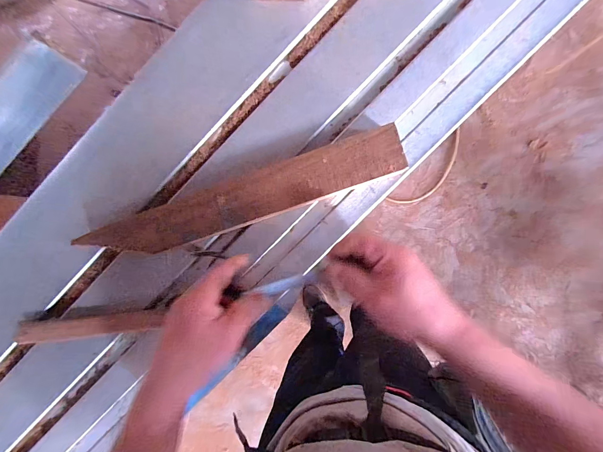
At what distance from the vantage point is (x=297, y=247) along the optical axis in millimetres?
399

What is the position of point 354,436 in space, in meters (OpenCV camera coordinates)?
(0.058, 0.229, 0.320)

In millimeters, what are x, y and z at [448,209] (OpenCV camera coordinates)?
(589, -65, 1182)

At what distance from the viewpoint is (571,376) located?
1095mm

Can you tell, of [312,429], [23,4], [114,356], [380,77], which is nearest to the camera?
[312,429]

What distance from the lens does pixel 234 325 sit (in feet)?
0.932

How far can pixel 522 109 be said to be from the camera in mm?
1147

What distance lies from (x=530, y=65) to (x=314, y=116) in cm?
119.2

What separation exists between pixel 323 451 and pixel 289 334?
1034mm

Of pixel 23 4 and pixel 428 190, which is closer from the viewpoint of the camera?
pixel 428 190

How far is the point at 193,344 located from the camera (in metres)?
0.267

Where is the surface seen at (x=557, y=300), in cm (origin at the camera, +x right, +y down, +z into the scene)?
(93.9, 27.4, 107.8)

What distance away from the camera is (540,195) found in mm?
1105

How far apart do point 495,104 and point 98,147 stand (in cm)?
135.9

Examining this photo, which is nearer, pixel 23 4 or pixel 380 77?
pixel 380 77

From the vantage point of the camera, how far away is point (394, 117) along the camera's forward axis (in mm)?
377

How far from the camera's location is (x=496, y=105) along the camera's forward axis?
1176 millimetres

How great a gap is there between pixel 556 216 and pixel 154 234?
1.353m

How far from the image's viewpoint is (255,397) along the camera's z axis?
126.0 centimetres

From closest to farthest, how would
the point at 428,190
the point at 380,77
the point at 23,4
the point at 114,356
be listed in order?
the point at 380,77 → the point at 114,356 → the point at 428,190 → the point at 23,4

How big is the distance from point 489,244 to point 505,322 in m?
0.306

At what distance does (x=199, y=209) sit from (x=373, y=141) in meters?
0.226

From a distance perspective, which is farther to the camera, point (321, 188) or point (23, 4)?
point (23, 4)
